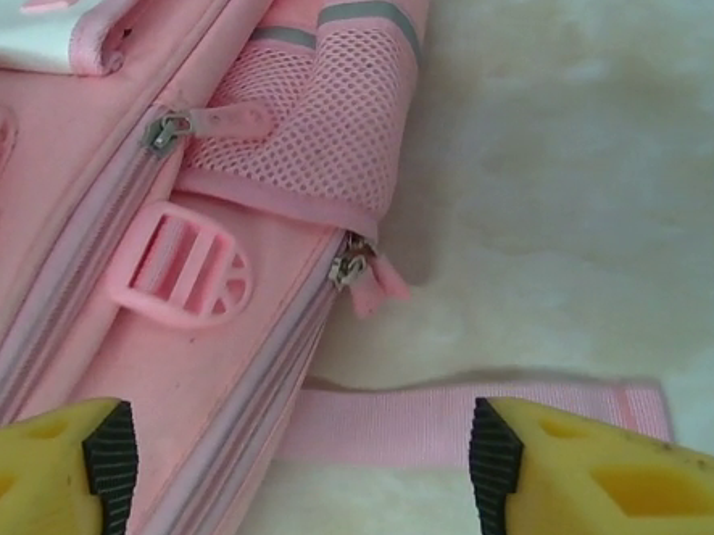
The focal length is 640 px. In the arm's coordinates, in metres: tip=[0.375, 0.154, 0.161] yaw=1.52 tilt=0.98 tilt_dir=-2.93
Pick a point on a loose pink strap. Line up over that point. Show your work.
Loose pink strap: pixel (405, 427)
Where the gripper would land: (456, 482)
Error right in the image ≈ -0.016 m
Error up in the image ≈ 0.019 m
Image right, in the arm's axes = (cos(yaw), sin(yaw)) = (cos(1.52), sin(1.52)) = (0.051, 0.999)
Image up, in the arm's axes = (-sin(yaw), cos(yaw)) = (-0.999, 0.051)
Move = error right · image right + error up · image up = -0.016 · (0.051, 0.999) + 0.019 · (-0.999, 0.051) = (-0.020, -0.015) m
New position = tip + move = (0.375, 0.154) + (-0.020, -0.015) = (0.355, 0.139) m
Length of the move = √((-0.020)² + (-0.015)²) = 0.025 m
Already lined up (within 0.02 m)? 0.025 ≥ 0.02, so no
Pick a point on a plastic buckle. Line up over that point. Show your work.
Plastic buckle: pixel (179, 266)
Where the gripper would land: (456, 482)
Error right in the image ≈ -0.062 m
Error up in the image ≈ 0.056 m
Image right, in the arm's axes = (cos(yaw), sin(yaw)) = (cos(1.52), sin(1.52)) = (0.051, 0.999)
Image up, in the arm's axes = (-sin(yaw), cos(yaw)) = (-0.999, 0.051)
Move = error right · image right + error up · image up = -0.062 · (0.051, 0.999) + 0.056 · (-0.999, 0.051) = (-0.059, -0.059) m
New position = tip + move = (0.375, 0.154) + (-0.059, -0.059) = (0.316, 0.095) m
Length of the move = √((-0.059)² + (-0.059)²) = 0.083 m
Already lined up (within 0.02 m)? 0.083 ≥ 0.02, so no
